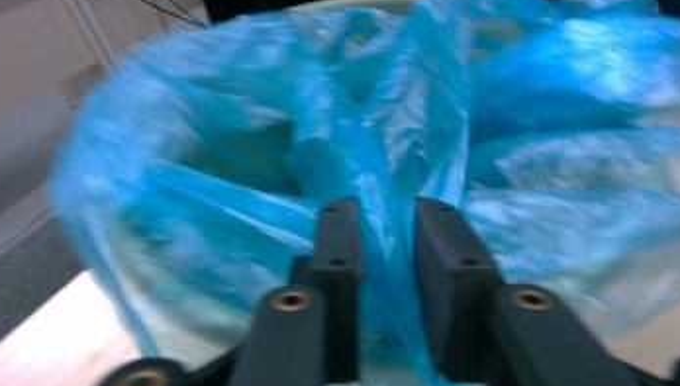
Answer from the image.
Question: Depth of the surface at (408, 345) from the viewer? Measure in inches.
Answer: Seen from the camera, the surface at (408, 345) lies at a depth of 3.9 in.

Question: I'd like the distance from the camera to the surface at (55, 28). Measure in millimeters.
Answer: Relative to the camera, the surface at (55, 28) sits at a depth of 1317 mm.

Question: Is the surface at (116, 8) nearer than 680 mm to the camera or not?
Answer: no

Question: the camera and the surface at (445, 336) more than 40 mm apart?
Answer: yes

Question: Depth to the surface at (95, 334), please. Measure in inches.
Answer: In this image, the depth of the surface at (95, 334) is roughly 13.6 in.

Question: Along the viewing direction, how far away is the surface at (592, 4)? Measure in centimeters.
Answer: The camera sees the surface at (592, 4) at a depth of 17.5 cm.

